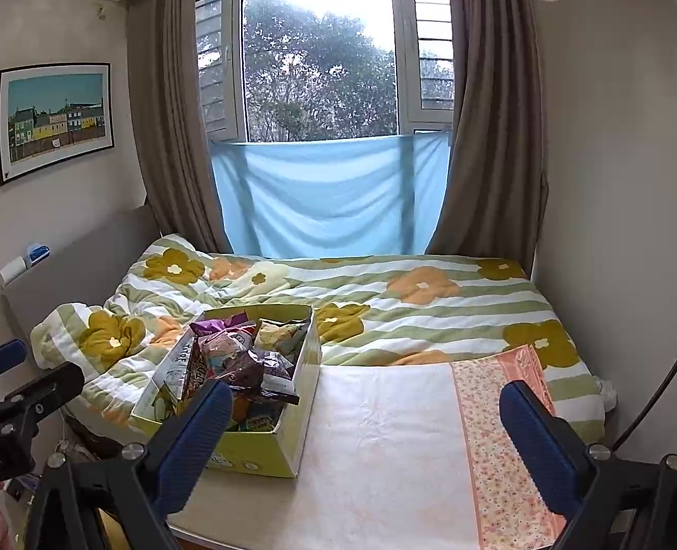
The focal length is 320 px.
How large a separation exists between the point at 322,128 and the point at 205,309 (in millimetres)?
1103

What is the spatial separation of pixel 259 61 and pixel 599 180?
1.752m

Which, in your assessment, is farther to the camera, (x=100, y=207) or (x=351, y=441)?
(x=100, y=207)

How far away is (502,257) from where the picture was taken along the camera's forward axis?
145.5 cm

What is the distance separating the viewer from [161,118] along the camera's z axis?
4.620 ft

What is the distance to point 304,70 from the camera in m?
1.479

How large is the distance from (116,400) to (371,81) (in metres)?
1.807

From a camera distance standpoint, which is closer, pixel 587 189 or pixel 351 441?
pixel 351 441

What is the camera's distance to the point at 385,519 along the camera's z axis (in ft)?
1.076

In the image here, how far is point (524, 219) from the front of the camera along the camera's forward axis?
140.7cm

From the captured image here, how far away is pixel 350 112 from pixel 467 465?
1.656 meters

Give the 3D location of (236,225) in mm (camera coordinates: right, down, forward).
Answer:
(-628, -304, 1867)

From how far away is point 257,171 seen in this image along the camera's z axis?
1721mm

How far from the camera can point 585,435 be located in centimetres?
54.5

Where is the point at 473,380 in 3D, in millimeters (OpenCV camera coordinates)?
(257, 201, 546)

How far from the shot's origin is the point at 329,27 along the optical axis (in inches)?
53.32

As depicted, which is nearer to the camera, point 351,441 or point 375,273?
point 351,441

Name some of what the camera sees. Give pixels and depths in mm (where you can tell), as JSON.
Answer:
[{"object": "window", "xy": [319, 59]}, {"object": "bed", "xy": [414, 297], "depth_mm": 1203}]
